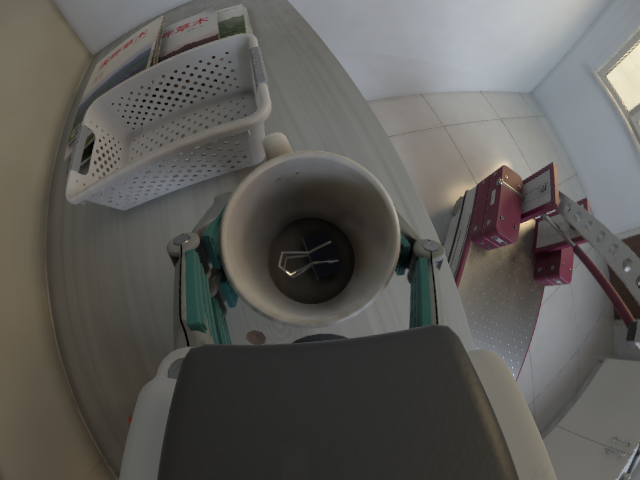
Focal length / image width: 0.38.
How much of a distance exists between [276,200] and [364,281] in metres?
0.069

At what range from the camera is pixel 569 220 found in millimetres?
441

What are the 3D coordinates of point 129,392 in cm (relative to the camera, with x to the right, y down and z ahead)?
(-24.4, 19.6, 19.6)

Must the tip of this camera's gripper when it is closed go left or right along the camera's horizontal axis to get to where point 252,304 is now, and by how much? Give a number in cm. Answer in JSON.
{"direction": "left", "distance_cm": 2.1}

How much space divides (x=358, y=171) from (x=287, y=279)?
4.19 inches

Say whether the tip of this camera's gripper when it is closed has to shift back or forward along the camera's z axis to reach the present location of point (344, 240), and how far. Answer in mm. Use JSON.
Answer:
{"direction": "forward", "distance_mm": 58}

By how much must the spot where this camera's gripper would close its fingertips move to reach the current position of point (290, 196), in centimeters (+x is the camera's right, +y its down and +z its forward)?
(-1.2, -2.2, 1.4)

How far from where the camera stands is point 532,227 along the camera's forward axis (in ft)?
2.632

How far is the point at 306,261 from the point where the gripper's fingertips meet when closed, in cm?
5.8

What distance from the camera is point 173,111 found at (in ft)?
0.868

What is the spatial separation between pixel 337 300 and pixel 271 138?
104 mm

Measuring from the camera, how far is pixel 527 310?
72.5 centimetres

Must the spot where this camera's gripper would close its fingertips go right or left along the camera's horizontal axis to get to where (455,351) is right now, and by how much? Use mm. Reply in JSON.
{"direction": "right", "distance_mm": 20}

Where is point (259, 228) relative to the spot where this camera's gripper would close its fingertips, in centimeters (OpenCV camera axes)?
(-3.2, -0.2, 1.5)

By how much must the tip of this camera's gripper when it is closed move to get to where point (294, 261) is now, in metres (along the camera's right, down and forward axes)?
(-0.014, 0.022, 0.053)

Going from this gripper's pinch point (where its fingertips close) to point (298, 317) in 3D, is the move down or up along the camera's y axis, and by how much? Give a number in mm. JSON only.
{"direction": "down", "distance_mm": 37}

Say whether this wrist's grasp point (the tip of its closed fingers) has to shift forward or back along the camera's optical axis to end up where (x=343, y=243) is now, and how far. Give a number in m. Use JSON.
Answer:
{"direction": "forward", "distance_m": 0.057}

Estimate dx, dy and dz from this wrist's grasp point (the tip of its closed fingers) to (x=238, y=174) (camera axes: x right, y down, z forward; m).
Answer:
(-0.086, -0.069, 0.124)

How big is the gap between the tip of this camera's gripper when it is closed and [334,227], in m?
0.063

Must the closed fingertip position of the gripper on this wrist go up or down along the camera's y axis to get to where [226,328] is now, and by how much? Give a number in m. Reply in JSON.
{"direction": "down", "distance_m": 0.045}
